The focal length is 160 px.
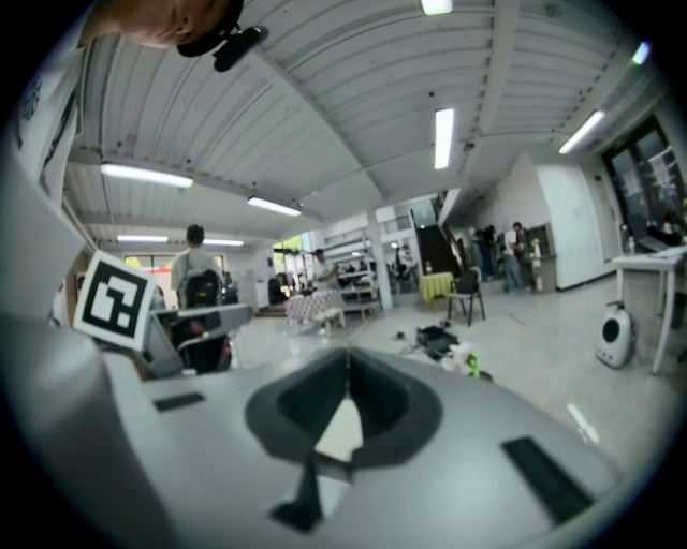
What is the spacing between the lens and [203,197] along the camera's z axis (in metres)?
2.31

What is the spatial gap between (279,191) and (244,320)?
343.9cm

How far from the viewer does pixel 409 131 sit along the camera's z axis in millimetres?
1811

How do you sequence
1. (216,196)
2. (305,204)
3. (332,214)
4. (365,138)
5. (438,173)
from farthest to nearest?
(332,214)
(305,204)
(438,173)
(216,196)
(365,138)

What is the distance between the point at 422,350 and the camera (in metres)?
1.68

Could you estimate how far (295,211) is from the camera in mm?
3241

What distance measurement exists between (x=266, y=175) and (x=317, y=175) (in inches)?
35.14

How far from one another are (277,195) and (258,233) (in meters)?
2.13

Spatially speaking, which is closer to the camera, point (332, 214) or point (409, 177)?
point (409, 177)

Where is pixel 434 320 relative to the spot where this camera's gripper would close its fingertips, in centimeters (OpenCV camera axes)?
(145.7, 78.3, 234.7)

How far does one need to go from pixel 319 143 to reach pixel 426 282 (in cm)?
284.6

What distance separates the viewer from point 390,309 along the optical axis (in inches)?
148.49

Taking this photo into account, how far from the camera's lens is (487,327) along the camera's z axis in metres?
1.70

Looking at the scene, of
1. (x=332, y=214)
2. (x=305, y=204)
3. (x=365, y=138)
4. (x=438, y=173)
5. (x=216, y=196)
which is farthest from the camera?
(x=332, y=214)

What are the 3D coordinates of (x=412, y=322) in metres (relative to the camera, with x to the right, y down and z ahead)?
(1.125, 0.899, 2.606)

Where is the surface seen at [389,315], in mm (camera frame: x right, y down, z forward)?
(882, 968, 3299)

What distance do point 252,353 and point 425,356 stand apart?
2622 mm

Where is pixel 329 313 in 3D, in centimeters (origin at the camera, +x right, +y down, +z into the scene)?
(-28.5, 66.7, 241.9)

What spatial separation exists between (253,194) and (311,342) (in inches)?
115.23

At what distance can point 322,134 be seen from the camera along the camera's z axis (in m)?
1.76

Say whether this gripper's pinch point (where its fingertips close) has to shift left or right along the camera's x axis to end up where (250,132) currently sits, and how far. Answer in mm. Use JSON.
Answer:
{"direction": "left", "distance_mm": 1177}

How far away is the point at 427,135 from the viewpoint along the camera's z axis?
187.7cm

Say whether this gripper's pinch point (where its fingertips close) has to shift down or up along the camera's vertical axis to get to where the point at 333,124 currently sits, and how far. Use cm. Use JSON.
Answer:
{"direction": "up", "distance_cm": 183.1}

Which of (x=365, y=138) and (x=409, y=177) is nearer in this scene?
(x=365, y=138)

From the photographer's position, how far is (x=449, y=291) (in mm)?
2528

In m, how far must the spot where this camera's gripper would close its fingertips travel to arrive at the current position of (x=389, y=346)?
2.15

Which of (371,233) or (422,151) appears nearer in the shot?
(422,151)
